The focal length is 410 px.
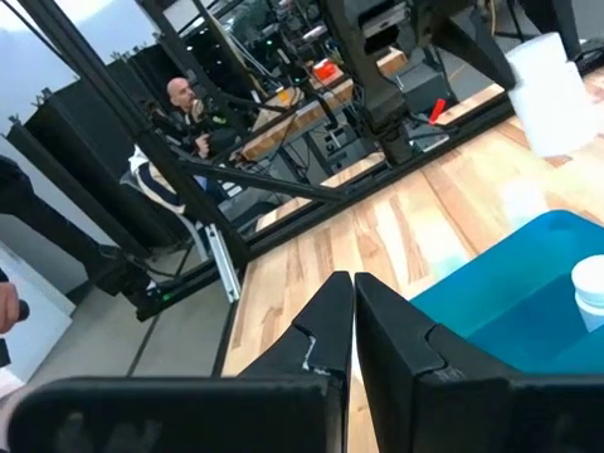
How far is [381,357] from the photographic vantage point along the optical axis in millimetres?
78

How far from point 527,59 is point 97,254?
30.10 inches

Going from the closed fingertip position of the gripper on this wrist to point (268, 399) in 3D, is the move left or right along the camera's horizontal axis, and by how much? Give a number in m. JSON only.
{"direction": "left", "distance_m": 0.018}

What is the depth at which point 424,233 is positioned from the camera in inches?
22.15

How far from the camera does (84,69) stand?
661 millimetres

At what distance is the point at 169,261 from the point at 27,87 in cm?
200.5

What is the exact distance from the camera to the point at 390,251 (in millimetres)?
578

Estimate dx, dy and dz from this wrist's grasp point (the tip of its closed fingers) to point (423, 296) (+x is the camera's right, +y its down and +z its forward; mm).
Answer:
(96, 46, 262)

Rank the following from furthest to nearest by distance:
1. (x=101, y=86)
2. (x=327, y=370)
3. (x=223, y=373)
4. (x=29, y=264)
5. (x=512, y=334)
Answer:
(x=29, y=264) → (x=101, y=86) → (x=223, y=373) → (x=512, y=334) → (x=327, y=370)

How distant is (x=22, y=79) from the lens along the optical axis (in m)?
3.684

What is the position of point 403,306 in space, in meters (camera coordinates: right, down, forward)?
(0.021, 0.016, 0.082)

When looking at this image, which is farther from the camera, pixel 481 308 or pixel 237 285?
pixel 237 285

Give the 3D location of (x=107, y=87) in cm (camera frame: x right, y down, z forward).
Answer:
(-31.5, -22.6, 67.6)

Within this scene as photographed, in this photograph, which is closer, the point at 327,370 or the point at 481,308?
the point at 327,370

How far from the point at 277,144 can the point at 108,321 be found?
2710 millimetres

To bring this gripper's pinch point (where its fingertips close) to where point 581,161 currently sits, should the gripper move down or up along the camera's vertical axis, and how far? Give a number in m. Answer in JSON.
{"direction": "up", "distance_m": 0.099}

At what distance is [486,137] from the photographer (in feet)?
2.203

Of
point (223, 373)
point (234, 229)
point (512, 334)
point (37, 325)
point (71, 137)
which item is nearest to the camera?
point (512, 334)

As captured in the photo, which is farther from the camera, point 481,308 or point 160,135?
point 160,135

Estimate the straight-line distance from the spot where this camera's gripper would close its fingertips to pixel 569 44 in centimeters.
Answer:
23.4

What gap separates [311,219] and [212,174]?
200 mm

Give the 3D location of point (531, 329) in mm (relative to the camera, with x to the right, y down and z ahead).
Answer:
(205, 92, 355)

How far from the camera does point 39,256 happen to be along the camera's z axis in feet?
13.168

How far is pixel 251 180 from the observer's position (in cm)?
75.8

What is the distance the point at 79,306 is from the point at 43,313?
0.758m

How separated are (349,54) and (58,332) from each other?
13.553 feet

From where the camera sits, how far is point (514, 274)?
0.376m
